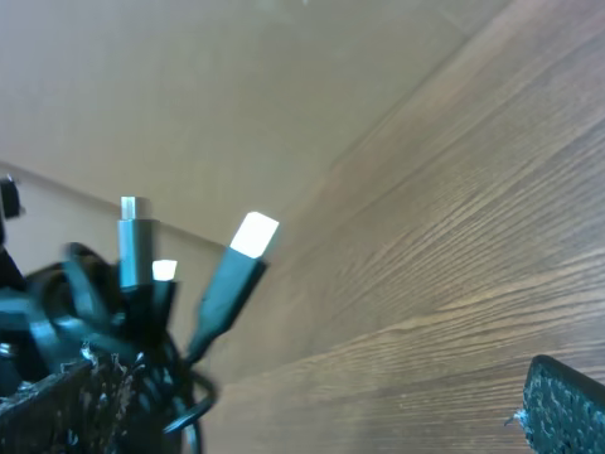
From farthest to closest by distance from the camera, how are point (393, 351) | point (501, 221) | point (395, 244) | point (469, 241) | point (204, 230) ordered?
point (204, 230) → point (395, 244) → point (393, 351) → point (469, 241) → point (501, 221)

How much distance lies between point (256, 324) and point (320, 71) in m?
0.523

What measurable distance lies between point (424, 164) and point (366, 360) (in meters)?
0.272

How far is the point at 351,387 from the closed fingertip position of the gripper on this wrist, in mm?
469

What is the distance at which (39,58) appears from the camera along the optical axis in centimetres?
68.8

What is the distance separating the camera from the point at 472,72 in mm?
531

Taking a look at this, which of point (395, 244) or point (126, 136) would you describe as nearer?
point (395, 244)

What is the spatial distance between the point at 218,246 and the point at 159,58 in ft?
1.992

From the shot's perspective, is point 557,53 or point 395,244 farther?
point 395,244

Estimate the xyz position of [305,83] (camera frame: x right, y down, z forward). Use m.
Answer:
(0.006, -0.233, 0.665)

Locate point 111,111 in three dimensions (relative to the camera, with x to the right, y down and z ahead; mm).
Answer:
(-347, -210, 765)

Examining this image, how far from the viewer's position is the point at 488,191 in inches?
17.19

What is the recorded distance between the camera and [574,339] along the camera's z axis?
30.7 cm

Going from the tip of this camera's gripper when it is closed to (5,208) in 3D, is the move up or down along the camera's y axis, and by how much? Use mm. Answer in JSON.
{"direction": "up", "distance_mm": 44}

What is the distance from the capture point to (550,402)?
8.2 centimetres

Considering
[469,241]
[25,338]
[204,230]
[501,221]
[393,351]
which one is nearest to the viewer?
[25,338]

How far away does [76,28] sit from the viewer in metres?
0.633

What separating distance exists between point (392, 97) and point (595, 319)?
0.470 meters

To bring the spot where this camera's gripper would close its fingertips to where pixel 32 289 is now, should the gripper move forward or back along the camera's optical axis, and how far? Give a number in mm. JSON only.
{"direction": "forward", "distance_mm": 116}

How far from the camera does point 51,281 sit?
211 millimetres

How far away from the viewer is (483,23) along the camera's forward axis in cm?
54.2

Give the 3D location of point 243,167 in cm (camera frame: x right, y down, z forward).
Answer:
(-11.9, -12.4, 85.4)

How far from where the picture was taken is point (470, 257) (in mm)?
426

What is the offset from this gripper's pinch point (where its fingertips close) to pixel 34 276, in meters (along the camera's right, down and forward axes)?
(-0.146, -0.008, 0.127)

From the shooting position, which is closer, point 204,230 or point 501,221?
point 501,221

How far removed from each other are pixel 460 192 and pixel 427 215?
54mm

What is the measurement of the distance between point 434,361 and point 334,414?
18.3 cm
